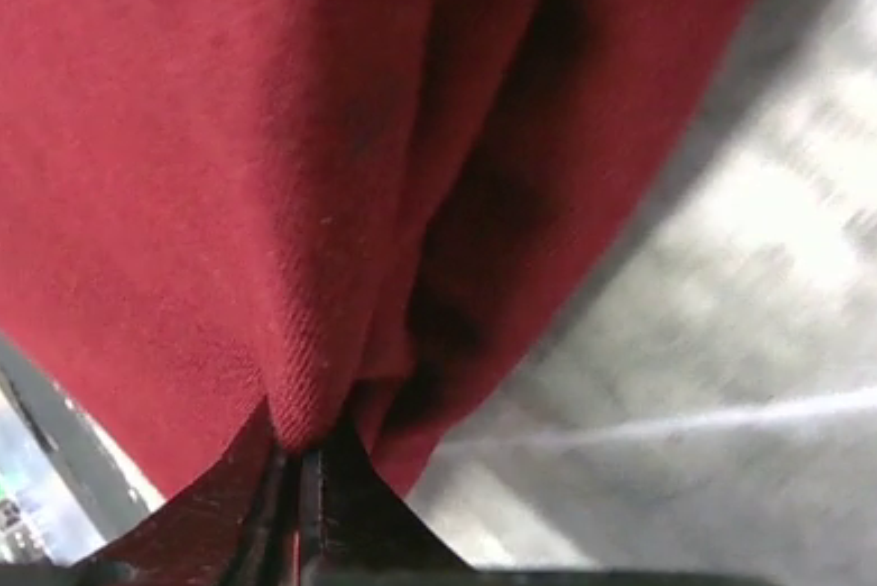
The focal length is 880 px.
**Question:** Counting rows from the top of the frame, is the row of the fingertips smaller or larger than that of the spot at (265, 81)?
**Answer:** larger

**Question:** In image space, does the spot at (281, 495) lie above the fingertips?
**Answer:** no

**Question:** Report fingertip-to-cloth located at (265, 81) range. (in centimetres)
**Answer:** approx 7.1 centimeters

